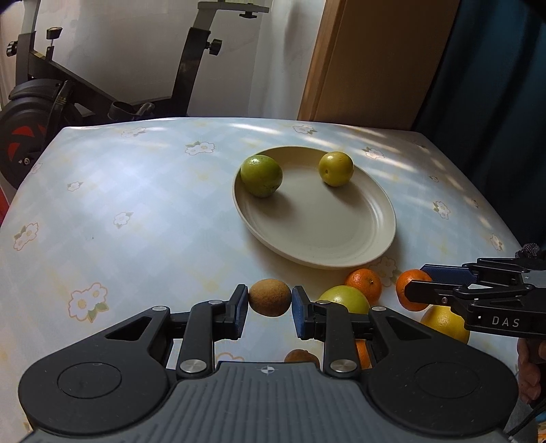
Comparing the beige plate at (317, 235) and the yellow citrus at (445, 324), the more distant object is the beige plate.
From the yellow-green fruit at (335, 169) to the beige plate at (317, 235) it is 3.8 inches.
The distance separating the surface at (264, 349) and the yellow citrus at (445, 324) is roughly 6.3 inches.
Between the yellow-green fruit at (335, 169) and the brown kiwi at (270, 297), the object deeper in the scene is the yellow-green fruit.
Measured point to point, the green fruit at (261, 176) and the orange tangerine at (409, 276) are 7.3 inches apart.
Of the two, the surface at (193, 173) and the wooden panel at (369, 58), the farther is the wooden panel at (369, 58).
